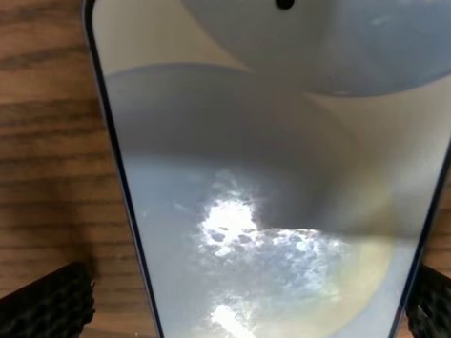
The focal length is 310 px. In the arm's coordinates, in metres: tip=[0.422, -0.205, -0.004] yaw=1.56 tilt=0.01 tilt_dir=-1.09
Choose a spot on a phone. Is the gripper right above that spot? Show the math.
Phone: pixel (286, 104)
Where the gripper would land: (238, 281)
Error right in the image ≈ 0.009 m
Error up in the image ≈ 0.056 m
Image right, in the arm's axes = (cos(yaw), sin(yaw)) = (cos(1.56), sin(1.56)) = (0.011, 1.000)
Image up, in the arm's axes = (-sin(yaw), cos(yaw)) = (-1.000, 0.011)
Move = error right × image right + error up × image up = 0.009 × (0.011, 1.000) + 0.056 × (-1.000, 0.011) = (-0.056, 0.010) m
New position = tip + move = (0.422, -0.205) + (-0.056, 0.010) = (0.366, -0.195) m
Length of the move = √((-0.056)² + 0.010²) = 0.057 m
Lined up (within 0.02 m)? 0.057 ≥ 0.02, so no
